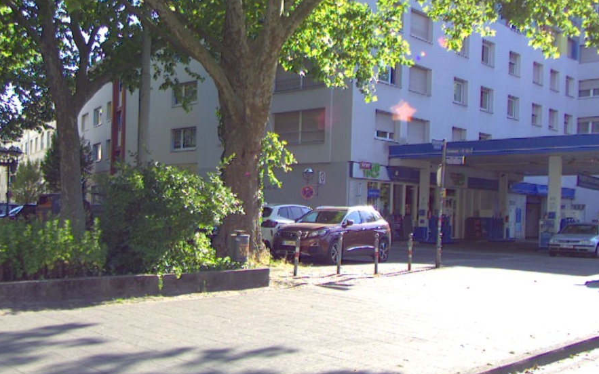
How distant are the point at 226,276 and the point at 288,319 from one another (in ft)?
9.61

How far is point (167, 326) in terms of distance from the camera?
25.1 ft

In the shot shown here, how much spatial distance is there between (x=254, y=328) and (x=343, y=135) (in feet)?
87.2

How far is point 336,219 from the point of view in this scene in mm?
19595

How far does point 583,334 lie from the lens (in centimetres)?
946

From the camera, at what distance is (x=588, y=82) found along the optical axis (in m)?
58.9

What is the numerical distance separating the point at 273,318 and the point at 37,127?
2744cm

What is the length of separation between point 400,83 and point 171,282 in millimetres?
28401

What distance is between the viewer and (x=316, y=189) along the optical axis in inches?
1373

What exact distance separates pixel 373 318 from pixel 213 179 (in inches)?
161

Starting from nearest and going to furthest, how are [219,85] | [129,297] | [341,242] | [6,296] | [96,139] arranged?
[6,296], [129,297], [219,85], [341,242], [96,139]

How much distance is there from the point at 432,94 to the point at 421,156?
4.25 metres

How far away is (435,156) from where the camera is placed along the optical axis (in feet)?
124

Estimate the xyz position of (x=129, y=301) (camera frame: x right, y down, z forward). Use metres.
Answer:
(-2.35, 1.54, 9.12)

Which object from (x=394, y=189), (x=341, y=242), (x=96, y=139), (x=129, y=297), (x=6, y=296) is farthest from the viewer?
(x=96, y=139)

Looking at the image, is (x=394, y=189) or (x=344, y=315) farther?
(x=394, y=189)

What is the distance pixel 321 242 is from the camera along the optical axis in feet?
60.9

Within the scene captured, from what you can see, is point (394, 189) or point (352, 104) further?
point (394, 189)

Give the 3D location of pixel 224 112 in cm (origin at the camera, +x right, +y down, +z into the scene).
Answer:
(-181, -173, 1639)

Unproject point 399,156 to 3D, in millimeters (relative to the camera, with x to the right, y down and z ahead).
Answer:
(4905, -1467, 36186)

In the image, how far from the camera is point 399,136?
37513mm

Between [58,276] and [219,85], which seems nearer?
[58,276]

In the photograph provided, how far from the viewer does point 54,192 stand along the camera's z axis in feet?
74.1
